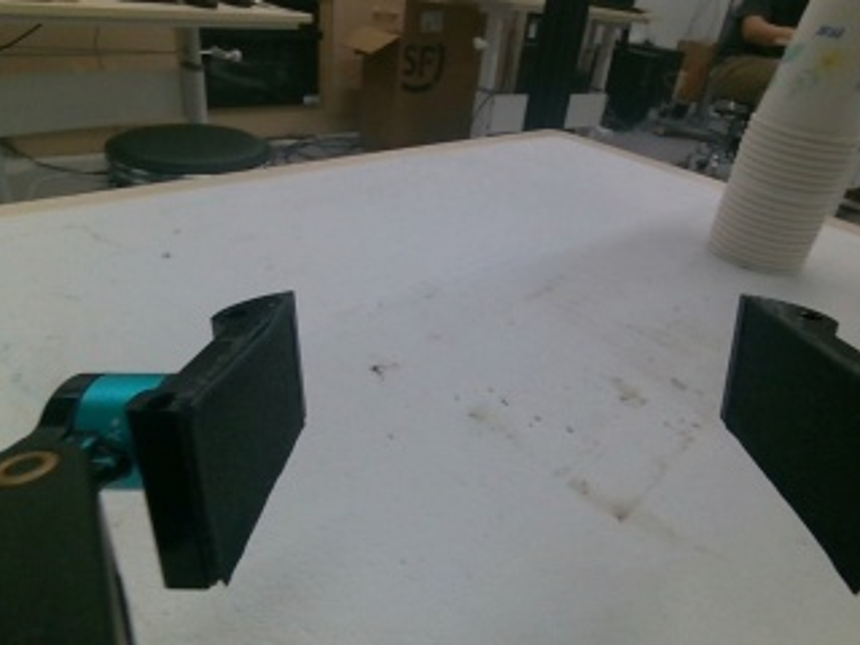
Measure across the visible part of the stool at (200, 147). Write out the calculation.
Real size ≈ 28.9 cm
Edges: (109, 159), (261, 140)
Size in the image = √((261 - 109)² + (159 - 140)²) = 153 px
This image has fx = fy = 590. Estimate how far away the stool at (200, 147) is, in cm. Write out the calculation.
Distance = focal length · real size / size in the image = 590 · 28.9 / 153 = 111.4 cm
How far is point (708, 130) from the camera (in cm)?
344.7
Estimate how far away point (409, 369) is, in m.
0.268
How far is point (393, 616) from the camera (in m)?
0.165
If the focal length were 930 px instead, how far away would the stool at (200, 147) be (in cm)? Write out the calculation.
Distance = focal length · real size / size in the image = 930 · 28.9 / 153 = 175.7 cm
